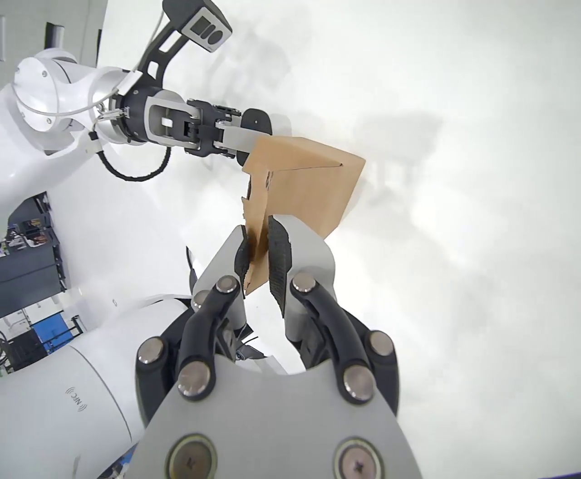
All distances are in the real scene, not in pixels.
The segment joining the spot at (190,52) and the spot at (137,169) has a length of 0.257 m.
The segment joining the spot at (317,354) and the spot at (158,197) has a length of 0.455 m.
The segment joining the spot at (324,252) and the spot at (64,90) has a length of 0.314 m.
